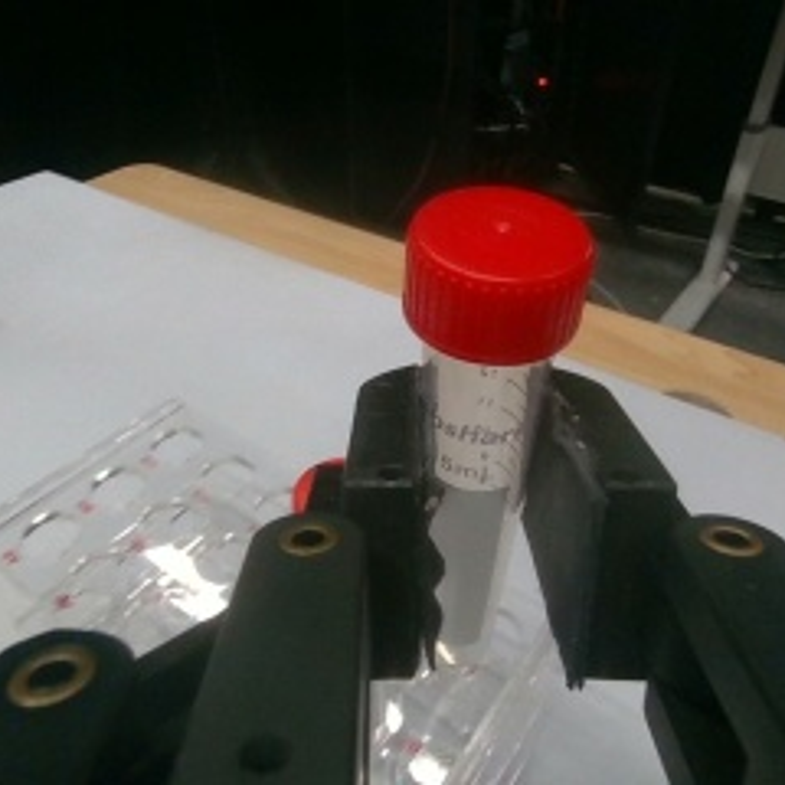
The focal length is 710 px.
Can I get the width of the red cap near (498, 276)?
Answer: That'd be about 0.6 in.
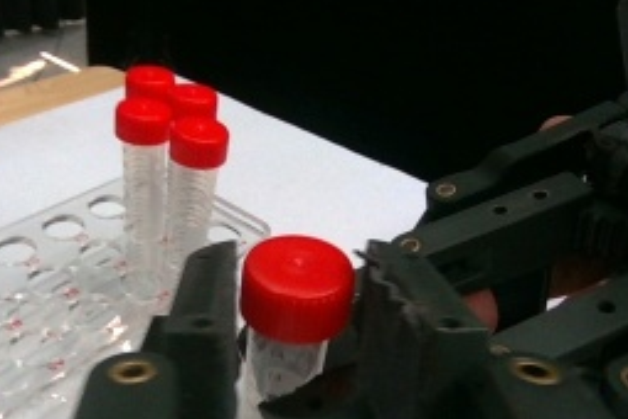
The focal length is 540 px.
Can I get the width of the glossy red plastic cap near (141, 114)?
Answer: That'd be about 0.7 in.
